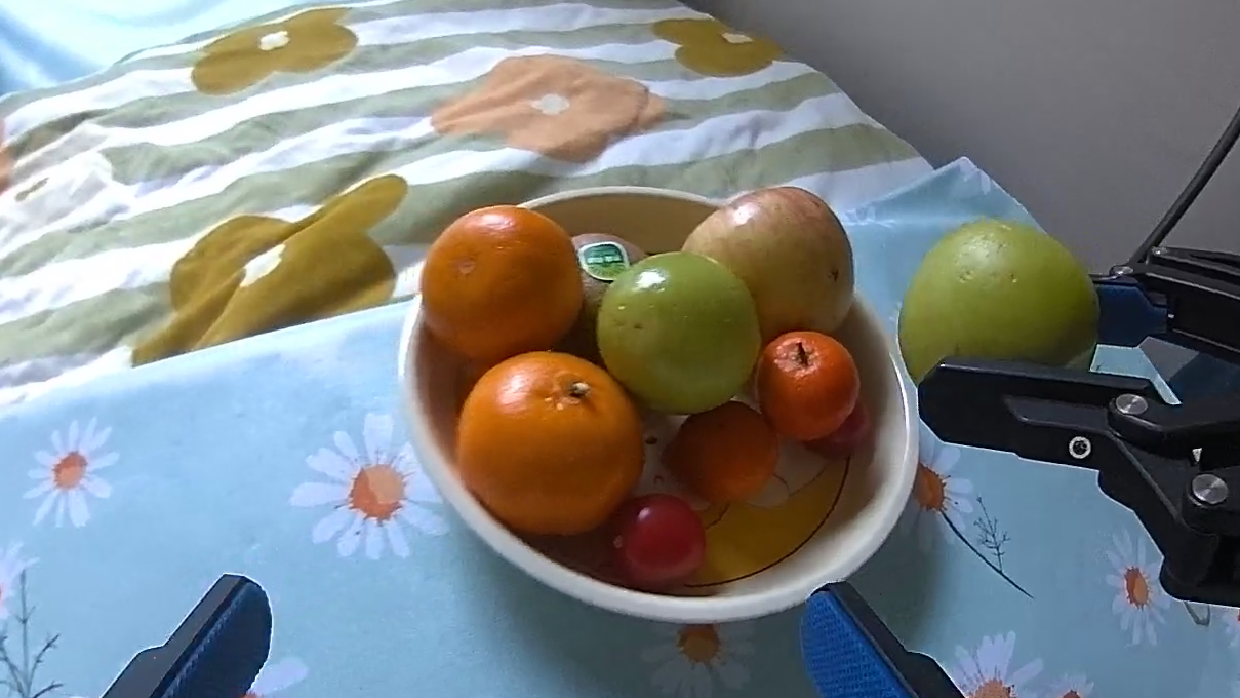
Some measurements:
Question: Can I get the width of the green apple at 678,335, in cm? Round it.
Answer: 5

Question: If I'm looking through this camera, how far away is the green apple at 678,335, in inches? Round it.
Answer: 7

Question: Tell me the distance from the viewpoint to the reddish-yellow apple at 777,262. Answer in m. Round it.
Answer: 0.21

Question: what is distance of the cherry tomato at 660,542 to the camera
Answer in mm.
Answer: 185

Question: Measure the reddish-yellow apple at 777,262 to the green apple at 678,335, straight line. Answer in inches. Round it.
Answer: 2

